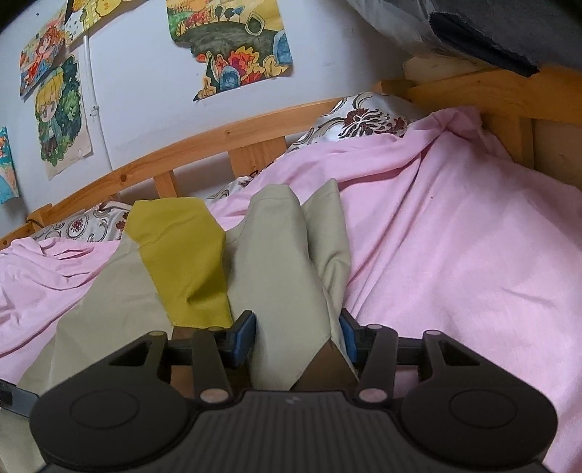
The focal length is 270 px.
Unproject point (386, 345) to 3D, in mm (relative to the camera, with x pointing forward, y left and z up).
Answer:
(78, -30, -31)

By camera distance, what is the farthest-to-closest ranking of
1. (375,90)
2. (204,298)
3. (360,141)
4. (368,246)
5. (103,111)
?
(103,111), (375,90), (360,141), (368,246), (204,298)

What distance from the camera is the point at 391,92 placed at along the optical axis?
1.393ft

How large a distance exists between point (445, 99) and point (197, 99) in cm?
52.2

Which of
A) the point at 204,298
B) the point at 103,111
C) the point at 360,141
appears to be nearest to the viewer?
the point at 204,298

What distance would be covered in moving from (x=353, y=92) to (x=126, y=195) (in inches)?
23.67

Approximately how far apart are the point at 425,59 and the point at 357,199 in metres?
0.353

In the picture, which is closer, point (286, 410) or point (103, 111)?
point (286, 410)

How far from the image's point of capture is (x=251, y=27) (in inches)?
17.67

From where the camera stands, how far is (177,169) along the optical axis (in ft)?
1.806

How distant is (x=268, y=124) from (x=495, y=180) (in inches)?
16.82

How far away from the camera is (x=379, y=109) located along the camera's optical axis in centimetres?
32.1

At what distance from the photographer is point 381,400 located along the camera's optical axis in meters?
0.051

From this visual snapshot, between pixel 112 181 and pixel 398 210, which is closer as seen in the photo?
pixel 398 210

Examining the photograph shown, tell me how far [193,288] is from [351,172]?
178 mm

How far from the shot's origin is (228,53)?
48.0 cm

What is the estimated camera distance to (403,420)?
0.044 m

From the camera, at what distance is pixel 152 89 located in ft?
1.680

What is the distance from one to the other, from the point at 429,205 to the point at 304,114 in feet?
1.251

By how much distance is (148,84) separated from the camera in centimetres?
50.5

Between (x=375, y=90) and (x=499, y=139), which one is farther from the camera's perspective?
(x=375, y=90)

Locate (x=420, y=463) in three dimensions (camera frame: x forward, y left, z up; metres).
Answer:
(0.032, -0.023, -0.038)

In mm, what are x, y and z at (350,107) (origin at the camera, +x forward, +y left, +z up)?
(352, -86, 213)
